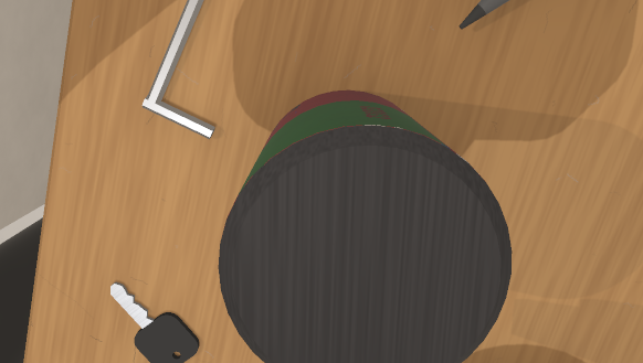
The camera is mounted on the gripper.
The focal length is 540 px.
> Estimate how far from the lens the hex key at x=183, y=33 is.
0.220 m
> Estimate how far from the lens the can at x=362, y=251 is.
0.132 m
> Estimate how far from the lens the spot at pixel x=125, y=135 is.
0.235 m
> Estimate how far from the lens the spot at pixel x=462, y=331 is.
0.137 m
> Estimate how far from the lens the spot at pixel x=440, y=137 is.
0.236 m
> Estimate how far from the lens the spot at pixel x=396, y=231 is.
0.130 m
